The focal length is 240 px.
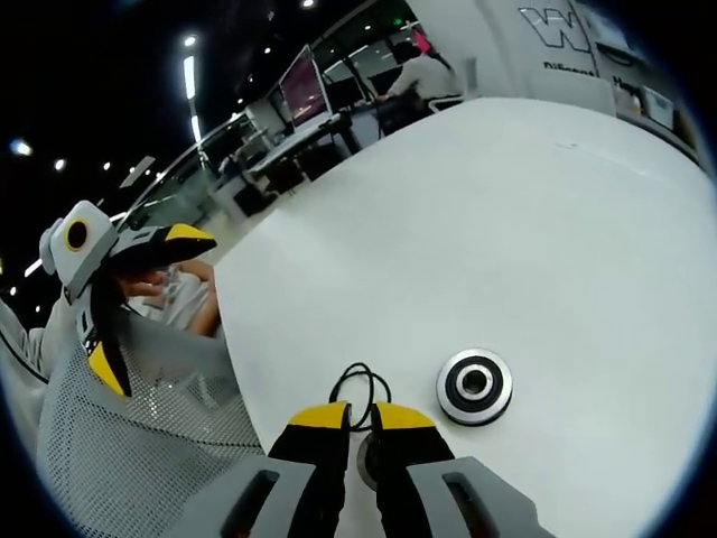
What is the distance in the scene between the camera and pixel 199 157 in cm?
345.3

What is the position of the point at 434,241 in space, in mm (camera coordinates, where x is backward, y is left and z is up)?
(-217, -69, 42)

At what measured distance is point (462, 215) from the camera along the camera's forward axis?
22.6cm

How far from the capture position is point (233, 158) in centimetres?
266.9

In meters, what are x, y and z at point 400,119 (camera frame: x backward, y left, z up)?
(-1.613, -0.325, 1.389)

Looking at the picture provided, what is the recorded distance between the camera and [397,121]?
1624 millimetres

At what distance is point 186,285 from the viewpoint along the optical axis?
59.6cm

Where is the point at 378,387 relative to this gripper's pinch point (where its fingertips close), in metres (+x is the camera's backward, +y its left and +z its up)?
(-0.021, -0.007, -0.006)

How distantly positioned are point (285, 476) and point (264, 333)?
7.86 inches

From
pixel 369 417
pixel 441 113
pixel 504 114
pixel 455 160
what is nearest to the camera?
pixel 369 417

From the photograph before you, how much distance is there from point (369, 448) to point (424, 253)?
0.167m

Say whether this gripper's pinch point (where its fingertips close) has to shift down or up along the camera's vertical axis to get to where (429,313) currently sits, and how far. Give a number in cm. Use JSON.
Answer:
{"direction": "up", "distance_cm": 4.1}

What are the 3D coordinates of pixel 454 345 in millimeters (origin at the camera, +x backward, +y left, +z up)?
(-144, -61, -40)

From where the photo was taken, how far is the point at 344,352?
0.176 m

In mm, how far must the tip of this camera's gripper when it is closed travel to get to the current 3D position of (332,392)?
40

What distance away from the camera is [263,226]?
1.470 feet

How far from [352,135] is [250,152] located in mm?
3341

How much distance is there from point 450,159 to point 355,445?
39.4cm

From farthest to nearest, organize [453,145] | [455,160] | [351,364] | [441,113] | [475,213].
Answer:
[441,113] > [453,145] > [455,160] > [475,213] > [351,364]

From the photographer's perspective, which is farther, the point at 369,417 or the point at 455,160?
the point at 455,160

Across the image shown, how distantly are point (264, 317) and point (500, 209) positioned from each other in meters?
0.279

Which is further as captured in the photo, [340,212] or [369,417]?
[340,212]

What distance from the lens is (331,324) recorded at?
0.656 feet

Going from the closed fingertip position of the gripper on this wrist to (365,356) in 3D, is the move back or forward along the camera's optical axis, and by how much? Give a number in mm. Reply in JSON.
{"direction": "forward", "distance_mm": 40}

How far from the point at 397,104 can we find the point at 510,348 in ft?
6.838

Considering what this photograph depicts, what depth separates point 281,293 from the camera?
263 millimetres

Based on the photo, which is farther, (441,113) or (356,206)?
(441,113)
